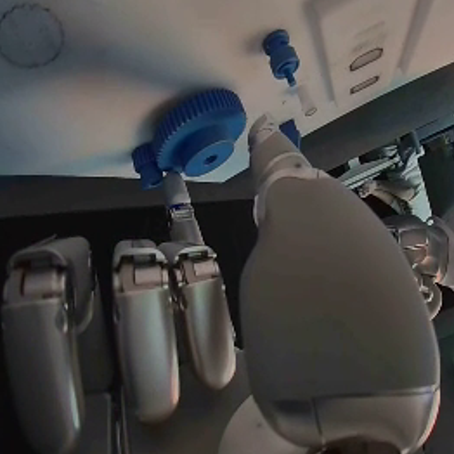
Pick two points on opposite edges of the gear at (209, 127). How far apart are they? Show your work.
True size ≈ 5.5 cm
Edge pixels: (155, 155), (245, 110)
Size in the image = √((245 − 155)² + (155 − 110)²) = 101 px
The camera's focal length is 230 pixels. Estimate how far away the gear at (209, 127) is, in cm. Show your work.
Distance from the camera = focal length × true size ÷ size in the image = 230 × 5.5 ÷ 101 = 12.5 cm
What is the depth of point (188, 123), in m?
0.117
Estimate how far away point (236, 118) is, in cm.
13.0
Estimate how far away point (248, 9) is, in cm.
7.8
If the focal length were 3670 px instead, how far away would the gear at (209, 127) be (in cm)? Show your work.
Distance from the camera = focal length × true size ÷ size in the image = 3670 × 5.5 ÷ 101 = 199.9 cm
